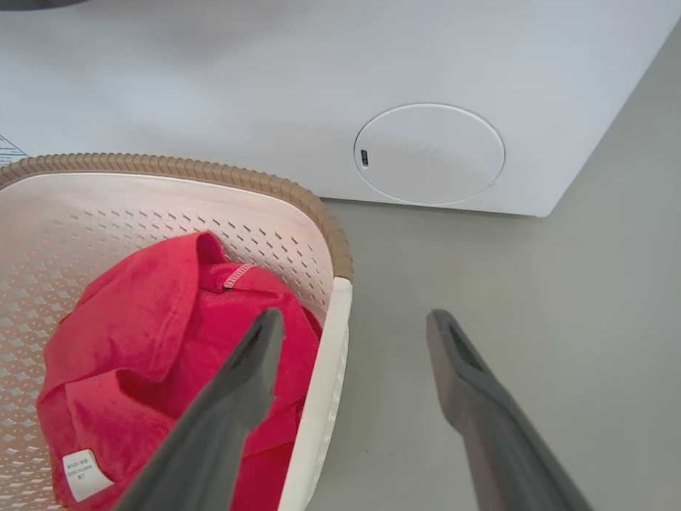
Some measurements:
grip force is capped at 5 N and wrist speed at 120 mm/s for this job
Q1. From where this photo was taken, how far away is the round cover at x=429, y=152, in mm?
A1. The round cover at x=429, y=152 sits about 330 mm away.

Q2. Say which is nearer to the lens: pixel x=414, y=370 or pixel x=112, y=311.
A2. Pixel x=112, y=311 is in front.

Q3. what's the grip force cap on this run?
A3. The grip force cap is 5 N.

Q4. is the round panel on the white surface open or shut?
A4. shut

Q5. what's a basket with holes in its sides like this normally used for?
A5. It's normally used for holding or carrying laundry and other household items.

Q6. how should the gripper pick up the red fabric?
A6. pinch a raised fold and lift slowly

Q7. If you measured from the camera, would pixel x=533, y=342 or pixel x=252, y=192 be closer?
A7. Pixel x=252, y=192 is closest.

